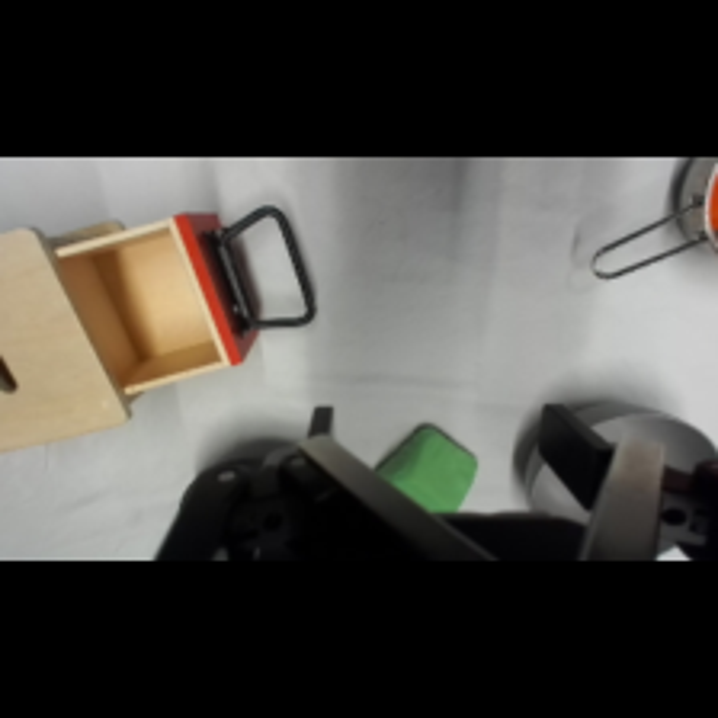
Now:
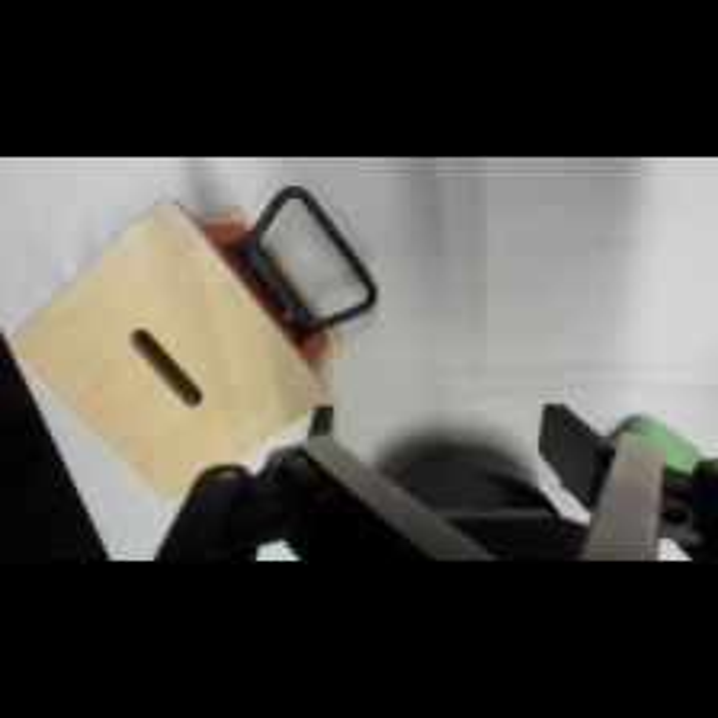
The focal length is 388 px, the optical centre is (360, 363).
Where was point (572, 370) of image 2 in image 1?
[373, 381]
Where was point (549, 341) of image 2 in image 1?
[354, 355]
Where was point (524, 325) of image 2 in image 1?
[332, 340]
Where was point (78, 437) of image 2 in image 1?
out of view
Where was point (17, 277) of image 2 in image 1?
out of view
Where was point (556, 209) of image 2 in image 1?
[353, 246]
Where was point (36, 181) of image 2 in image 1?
out of view
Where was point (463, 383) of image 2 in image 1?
[283, 385]
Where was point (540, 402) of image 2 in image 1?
[349, 406]
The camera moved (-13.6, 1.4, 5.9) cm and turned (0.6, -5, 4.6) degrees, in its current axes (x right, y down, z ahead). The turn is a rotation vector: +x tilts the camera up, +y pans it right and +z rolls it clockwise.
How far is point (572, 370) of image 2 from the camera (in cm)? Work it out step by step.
Same point in image 1: (373, 381)
Lens distortion: small
Corrected for the turn = (373, 381) rotated by (-0.6, 5, -4.6) degrees = (409, 383)
Shift in x = 409 − 572 = -163 px
Pixels from centre = 409 − 360 = 49 px
Depth = (focal length × move right − pixels from centre × move ahead) ÷ shift = (388 × (-13.6) − 49 × 5.9) ÷ (-163) = (-5276.8 − 289.1) ÷ (-163) = -5565.9 ÷ (-163) = 34.1 cm
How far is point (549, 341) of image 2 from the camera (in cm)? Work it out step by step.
Same point in image 1: (354, 355)
Lens distortion: small
Corrected for the turn = (354, 355) rotated by (-0.6, 5, -4.6) degrees = (387, 358)
Shift in x = 387 − 549 = -162 px
Pixels from centre = 387 − 360 = 27 px
Depth = (focal length × move right − pixels from centre × move ahead) ÷ shift = (388 × (-13.6) − 27 × 5.9) ÷ (-162) = (-5276.8 − 159.3) ÷ (-162) = -5436.1 ÷ (-162) = 33.6 cm
